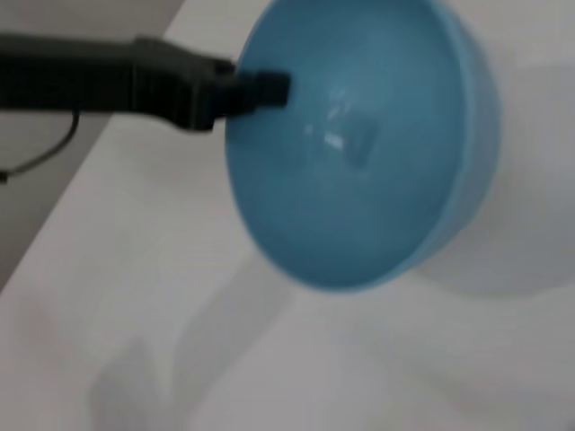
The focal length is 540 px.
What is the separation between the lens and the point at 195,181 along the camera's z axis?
1.754 feet

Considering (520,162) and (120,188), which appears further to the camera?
(120,188)

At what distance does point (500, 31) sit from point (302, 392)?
0.928ft

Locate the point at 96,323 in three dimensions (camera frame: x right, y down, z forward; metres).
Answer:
(-0.188, 0.102, 0.525)

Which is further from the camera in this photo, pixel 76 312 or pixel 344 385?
pixel 76 312

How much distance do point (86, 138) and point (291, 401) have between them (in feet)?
2.94

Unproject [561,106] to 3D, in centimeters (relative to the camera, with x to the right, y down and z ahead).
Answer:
(16.1, -6.6, 32.9)

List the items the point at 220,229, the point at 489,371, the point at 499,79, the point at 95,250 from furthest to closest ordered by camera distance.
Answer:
the point at 95,250 > the point at 220,229 > the point at 499,79 > the point at 489,371

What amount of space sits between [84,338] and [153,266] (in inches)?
3.88

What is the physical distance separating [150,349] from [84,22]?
71.2 cm

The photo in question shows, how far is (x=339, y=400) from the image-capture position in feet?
1.09

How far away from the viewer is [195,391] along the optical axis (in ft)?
1.34

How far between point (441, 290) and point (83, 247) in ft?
1.40

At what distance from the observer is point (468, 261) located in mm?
325

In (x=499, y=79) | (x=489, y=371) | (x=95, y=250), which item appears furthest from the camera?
(x=95, y=250)

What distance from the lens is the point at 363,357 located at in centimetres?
33.6

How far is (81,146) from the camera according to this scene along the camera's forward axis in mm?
1095

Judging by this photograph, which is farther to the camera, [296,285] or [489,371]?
[296,285]

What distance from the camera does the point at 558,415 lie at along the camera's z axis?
0.858 feet

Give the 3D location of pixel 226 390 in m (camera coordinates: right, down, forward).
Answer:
(-0.048, 0.124, 0.391)

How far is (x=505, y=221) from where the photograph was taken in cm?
32.2

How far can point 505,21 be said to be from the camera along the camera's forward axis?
387mm

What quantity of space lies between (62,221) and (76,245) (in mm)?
68
